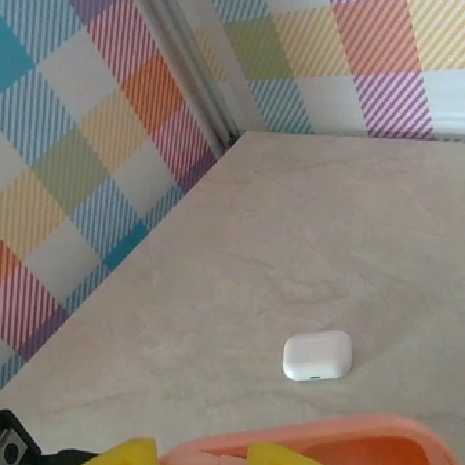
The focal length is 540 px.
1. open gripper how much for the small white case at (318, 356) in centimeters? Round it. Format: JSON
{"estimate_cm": 4}
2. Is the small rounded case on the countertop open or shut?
Shut
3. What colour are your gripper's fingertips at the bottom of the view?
My gripper's fingertips are yellow.
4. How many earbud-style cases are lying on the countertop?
There is one earbud-style case on the countertop.
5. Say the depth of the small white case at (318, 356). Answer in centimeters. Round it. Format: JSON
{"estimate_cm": 46}
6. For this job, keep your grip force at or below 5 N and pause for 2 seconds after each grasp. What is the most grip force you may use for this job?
I may use at most 5 N of grip force.
